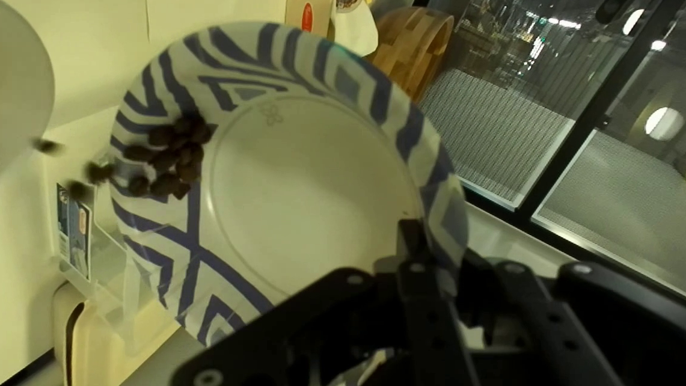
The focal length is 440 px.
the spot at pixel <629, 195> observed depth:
1096 mm
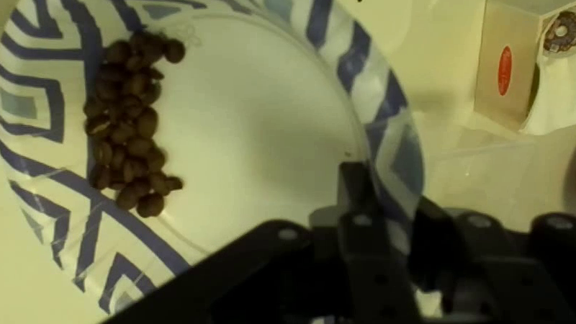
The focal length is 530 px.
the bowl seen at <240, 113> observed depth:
189 mm
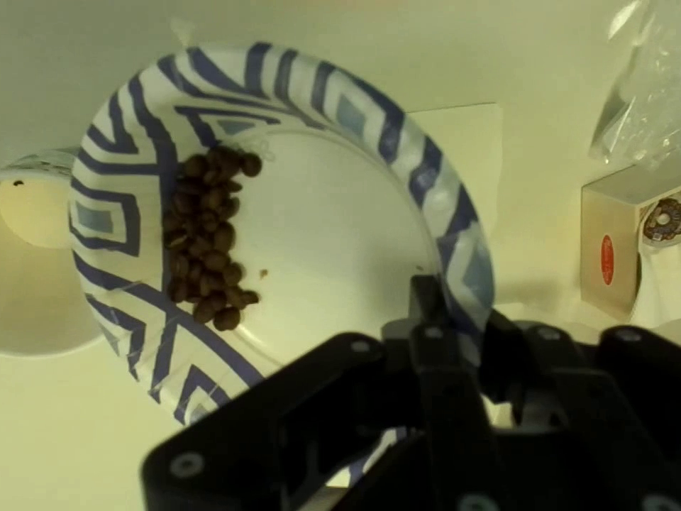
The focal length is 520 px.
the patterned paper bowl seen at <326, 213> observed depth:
185 mm
